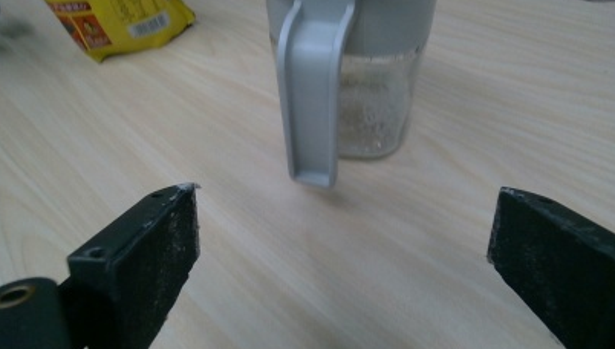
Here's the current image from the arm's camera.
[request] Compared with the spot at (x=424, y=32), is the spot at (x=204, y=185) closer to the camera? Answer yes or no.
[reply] no
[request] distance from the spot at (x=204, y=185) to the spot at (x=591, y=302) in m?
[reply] 0.168 m
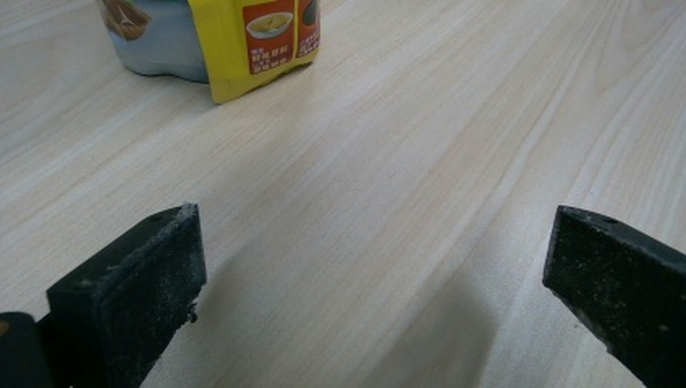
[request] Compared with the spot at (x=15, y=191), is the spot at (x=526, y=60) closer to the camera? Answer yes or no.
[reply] no
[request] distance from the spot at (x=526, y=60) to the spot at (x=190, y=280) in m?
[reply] 0.170 m
